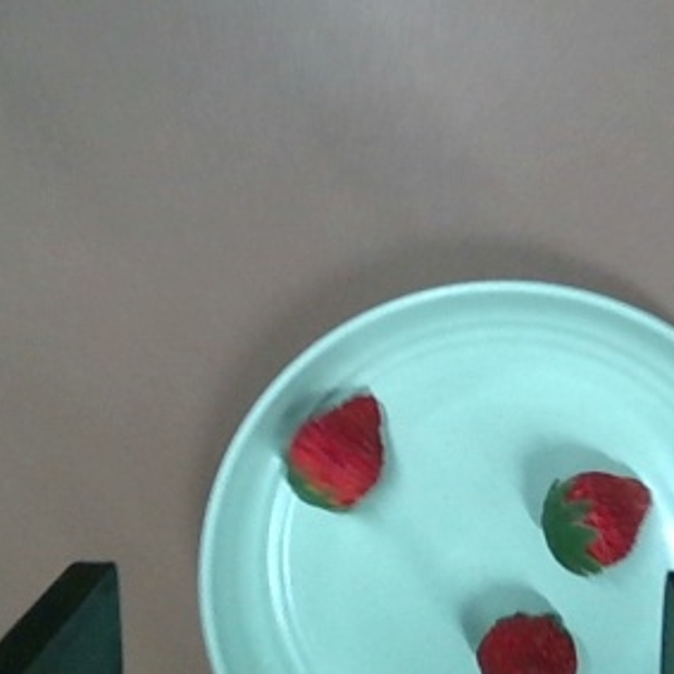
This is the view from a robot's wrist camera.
the strawberry seen at column 594, row 510 measured width: 3.1 cm
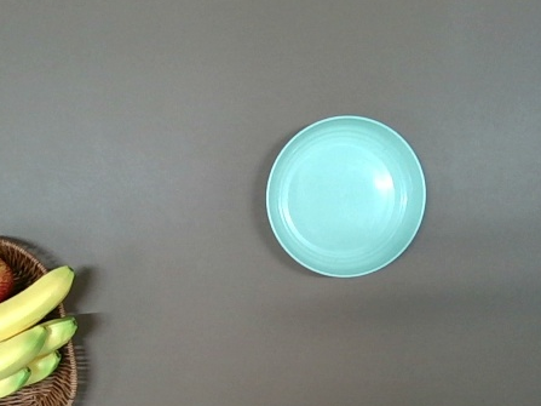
the plate seen at column 345, row 188 measured width: 19.9 cm
